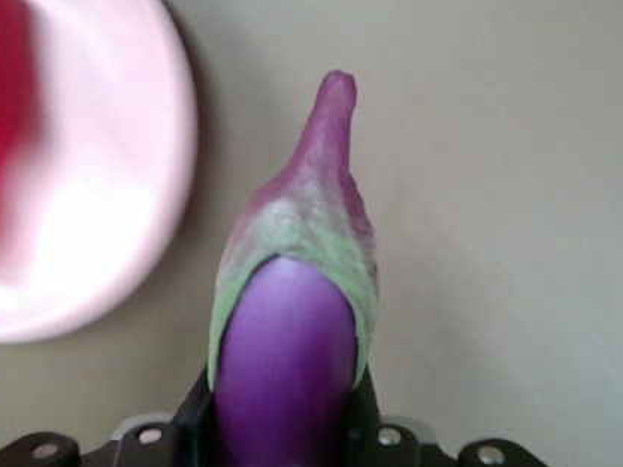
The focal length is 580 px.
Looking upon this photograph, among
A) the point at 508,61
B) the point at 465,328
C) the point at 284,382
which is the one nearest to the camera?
the point at 284,382

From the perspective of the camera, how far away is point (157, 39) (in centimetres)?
24.2

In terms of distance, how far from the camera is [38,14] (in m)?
0.259

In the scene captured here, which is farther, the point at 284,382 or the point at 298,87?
the point at 298,87

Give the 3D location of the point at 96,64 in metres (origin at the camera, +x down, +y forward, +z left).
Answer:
(-0.077, 0.259, 0.098)

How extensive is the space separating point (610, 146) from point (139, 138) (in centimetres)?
20.6

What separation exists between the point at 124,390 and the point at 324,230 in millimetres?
205

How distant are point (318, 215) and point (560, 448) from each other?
20.8cm

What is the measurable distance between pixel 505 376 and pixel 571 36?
0.153m

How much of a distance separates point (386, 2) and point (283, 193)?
15.3cm

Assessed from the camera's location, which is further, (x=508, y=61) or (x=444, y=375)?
(x=444, y=375)

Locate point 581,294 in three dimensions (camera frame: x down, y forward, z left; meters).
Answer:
(0.027, 0.255, -0.119)

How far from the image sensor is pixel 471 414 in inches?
10.65

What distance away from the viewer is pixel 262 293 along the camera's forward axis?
0.403ft

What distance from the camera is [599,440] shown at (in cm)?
26.5

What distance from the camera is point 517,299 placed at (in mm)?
259

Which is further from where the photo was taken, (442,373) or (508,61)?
(442,373)

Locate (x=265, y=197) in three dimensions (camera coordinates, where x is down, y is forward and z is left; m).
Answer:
(-0.008, 0.132, 0.011)

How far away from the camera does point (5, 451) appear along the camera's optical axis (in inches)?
4.40

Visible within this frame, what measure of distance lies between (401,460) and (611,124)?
192 mm

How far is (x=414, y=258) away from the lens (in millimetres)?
262

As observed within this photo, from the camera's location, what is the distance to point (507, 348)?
26.3 cm

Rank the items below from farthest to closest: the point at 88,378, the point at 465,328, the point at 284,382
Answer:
the point at 88,378 > the point at 465,328 > the point at 284,382
